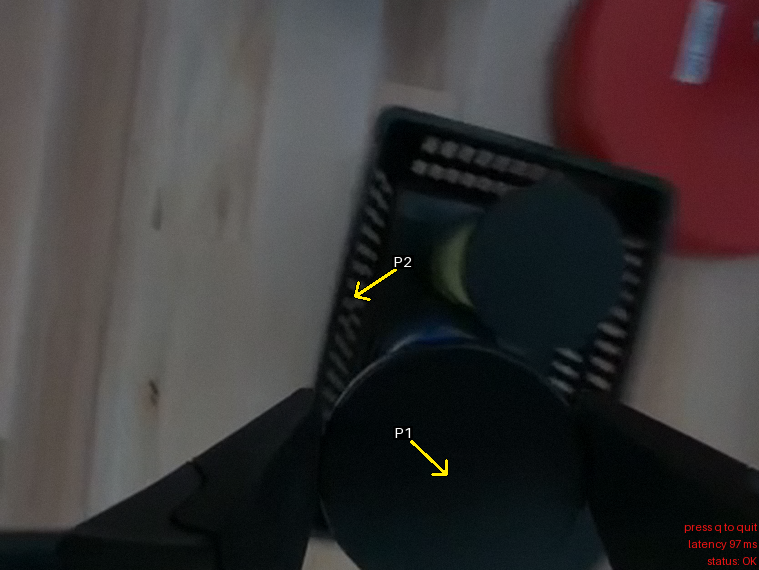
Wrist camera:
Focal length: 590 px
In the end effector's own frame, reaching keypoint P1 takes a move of 0.1 in left, 0.1 in down and 0.6 in back.
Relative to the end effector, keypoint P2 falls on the left.
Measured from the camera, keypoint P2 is 9.0 in away.
